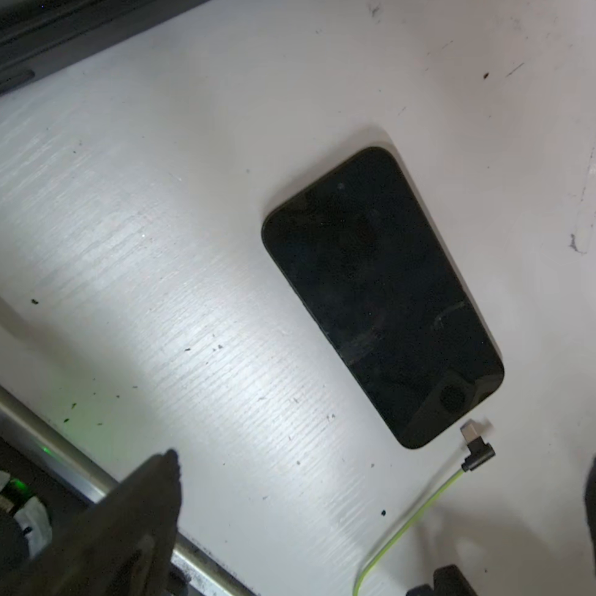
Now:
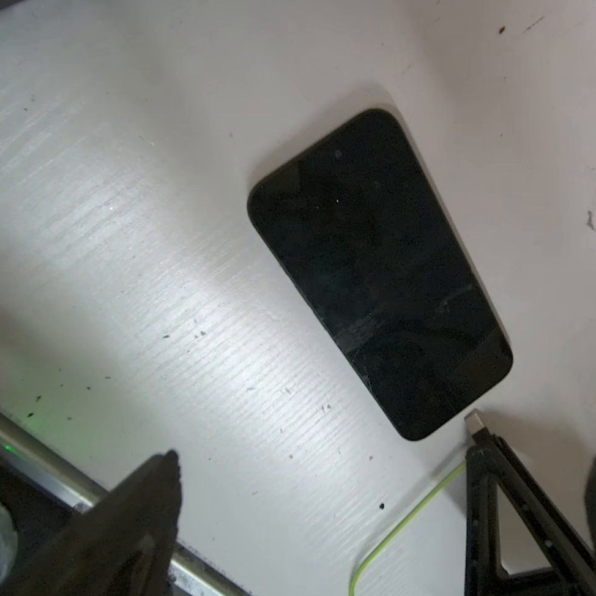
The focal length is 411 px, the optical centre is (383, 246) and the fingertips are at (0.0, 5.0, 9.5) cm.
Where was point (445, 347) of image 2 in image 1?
[440, 360]
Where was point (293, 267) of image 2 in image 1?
[301, 285]
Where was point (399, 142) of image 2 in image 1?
[395, 175]
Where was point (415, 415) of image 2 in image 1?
[413, 425]
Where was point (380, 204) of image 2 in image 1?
[379, 230]
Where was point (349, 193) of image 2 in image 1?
[351, 221]
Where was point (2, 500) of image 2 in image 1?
[40, 497]
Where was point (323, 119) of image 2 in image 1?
[328, 155]
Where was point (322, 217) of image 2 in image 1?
[327, 242]
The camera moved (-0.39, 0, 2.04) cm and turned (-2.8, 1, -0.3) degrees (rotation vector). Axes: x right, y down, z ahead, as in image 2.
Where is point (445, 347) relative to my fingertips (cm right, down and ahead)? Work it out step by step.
Match in image 1: (440, 360)
Lens distortion: small
With the camera's turn undone = (440, 360) rotated by (2.8, -1, 0.3) degrees = (432, 339)
Parallax in x = 432 - 445 = -13 px
Pixels from centre = 432 - 383 = 49 px
Depth = (focal length * move right - pixels from centre * move ahead) / parallax = (411 * (-0.39) - 49 * 2.04) / (-13) = (-160.29 - 99.96) / (-13) = -260.25 / (-13) = 20.0 cm
Right of the camera ~ 3.0 cm
Down from the camera ~ 4.6 cm
From the fingertips = (right, down, depth) - fingertips = (3.0, 4.6, 20.0) - (0.0, 5.0, 9.5) = (3.0, -0.4, 10.5) cm
Is that point where the fingertips would close? no
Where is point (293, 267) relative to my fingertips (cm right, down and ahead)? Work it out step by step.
Match in image 1: (301, 285)
Lens distortion: small
With the camera's turn undone = (301, 285) rotated by (2.8, -1, 0.3) degrees = (294, 264)
Parallax in y = 264 - 267 = -3 px, too small to triangulate
Depth ~ 17.2 cm
Right of the camera = (x - centre x) * depth / focal length = (293 - 383) * 17.2 / 411 = -3.8 cm
Down from the camera = (y - centre y) * depth / focal length = (267 - 246) * 17.2 / 411 = 0.9 cm
From the fingertips = (right, down, depth) - fingertips = (-3.8, 0.9, 17.2) - (0.0, 5.0, 9.5) = (-3.8, -4.1, 7.7) cm
Is that point where the fingertips would close? no
